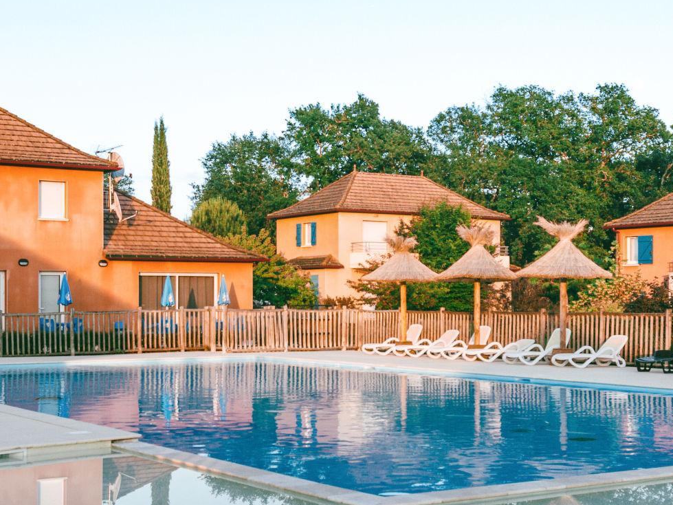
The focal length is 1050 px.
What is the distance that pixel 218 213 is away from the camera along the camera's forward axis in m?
55.7

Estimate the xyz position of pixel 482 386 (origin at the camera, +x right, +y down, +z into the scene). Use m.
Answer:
(2.85, 2.60, 20.24)

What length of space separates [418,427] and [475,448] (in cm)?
204

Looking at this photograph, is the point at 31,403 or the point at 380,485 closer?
the point at 380,485

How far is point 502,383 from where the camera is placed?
2090 cm

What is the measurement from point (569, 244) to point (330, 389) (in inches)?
382

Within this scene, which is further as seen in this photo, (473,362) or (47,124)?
(47,124)

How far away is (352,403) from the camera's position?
17.1m

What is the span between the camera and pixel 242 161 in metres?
74.6

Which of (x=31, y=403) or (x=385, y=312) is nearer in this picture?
(x=31, y=403)

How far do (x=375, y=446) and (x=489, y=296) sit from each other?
73.8ft

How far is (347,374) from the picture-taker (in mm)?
23412

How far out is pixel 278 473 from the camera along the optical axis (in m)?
10.1

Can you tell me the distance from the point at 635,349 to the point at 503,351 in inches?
127

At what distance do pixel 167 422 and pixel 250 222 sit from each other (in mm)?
54162

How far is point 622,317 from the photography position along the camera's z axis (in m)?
24.8

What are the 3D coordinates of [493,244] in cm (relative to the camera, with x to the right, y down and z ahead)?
(655, -33, 4350)

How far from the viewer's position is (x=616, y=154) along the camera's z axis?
61.4 m

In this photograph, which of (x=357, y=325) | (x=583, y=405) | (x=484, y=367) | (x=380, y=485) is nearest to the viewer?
(x=380, y=485)

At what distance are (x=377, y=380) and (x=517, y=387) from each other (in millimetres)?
3159

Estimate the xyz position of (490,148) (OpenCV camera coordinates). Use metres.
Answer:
(10.45, -7.05, 70.66)

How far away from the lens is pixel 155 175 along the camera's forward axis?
61.8 meters

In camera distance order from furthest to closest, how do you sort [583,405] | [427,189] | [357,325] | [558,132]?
[558,132]
[427,189]
[357,325]
[583,405]
